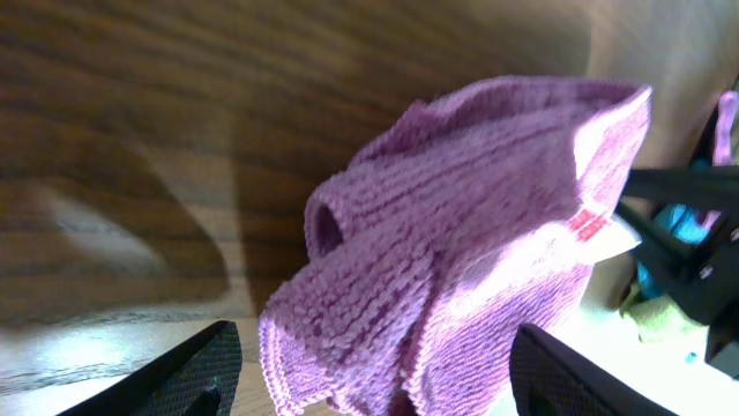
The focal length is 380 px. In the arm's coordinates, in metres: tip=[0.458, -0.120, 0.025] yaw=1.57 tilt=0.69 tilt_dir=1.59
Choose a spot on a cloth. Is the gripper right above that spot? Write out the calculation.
Cloth: at (445, 264)
Spot straight below the gripper: (368, 341)
Gap right in the picture ≈ 0.011 m
Gap up in the picture ≈ 0.026 m
Picture right, in the arm's axes = (cos(yaw), sin(yaw)) = (cos(1.57), sin(1.57)) = (0.001, 1.000)
Picture up, in the arm's axes = (-sin(yaw), cos(yaw)) = (-1.000, 0.001)
Move = gap right · picture right + gap up · picture up = 0.011 · (0.001, 1.000) + 0.026 · (-1.000, 0.001) = (-0.026, 0.011) m
Target = tip + move = (0.458, -0.120) + (-0.026, 0.011) = (0.432, -0.109) m
Length of the move = √((-0.026)² + 0.011²) = 0.028 m
Lined up (within 0.02 m)? 0.028 ≥ 0.02, so no
